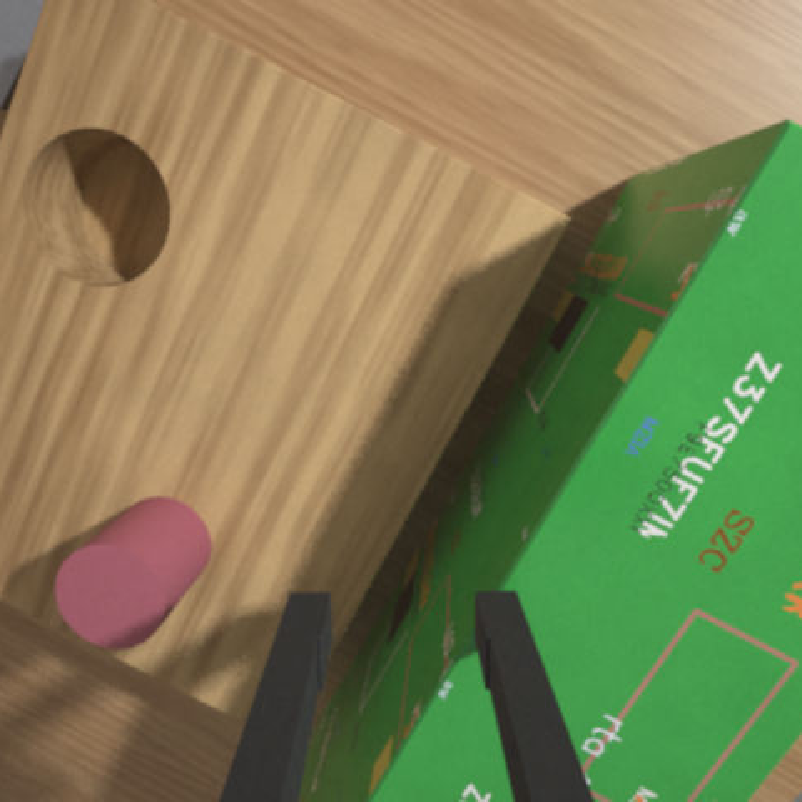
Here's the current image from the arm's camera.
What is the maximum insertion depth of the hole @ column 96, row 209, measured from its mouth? about 3.4 centimetres
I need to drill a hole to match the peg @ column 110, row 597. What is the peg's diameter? about 3.1 centimetres
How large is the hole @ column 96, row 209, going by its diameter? about 4.5 centimetres
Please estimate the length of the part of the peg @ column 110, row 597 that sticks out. about 3.7 centimetres
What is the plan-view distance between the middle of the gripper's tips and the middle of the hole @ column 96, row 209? about 12.8 centimetres
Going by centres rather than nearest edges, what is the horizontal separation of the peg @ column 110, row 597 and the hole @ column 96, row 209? about 10.5 centimetres
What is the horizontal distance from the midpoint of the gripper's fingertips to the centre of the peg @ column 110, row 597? about 8.5 centimetres
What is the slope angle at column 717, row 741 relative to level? about 0 deg
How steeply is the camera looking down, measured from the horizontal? about 76 deg
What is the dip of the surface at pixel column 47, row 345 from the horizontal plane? about 0 deg
